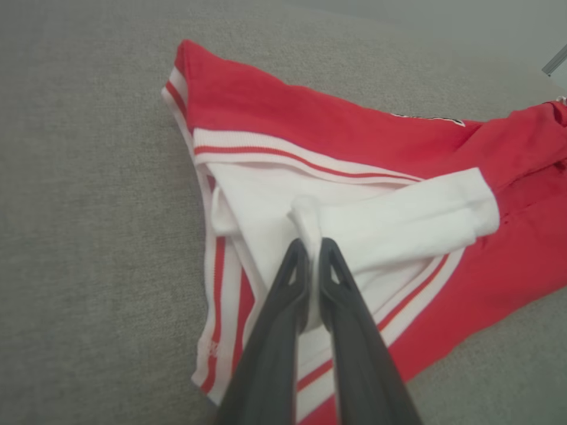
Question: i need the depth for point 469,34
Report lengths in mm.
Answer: About 730 mm from the camera.

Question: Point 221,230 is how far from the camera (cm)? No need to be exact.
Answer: Somewhere near 12 cm.

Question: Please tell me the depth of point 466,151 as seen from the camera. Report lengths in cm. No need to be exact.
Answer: 20 cm, roughly.

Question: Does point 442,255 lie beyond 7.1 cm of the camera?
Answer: yes

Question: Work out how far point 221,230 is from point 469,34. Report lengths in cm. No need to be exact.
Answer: Around 95 cm.

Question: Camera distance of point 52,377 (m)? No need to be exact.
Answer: Close to 0.11 m.

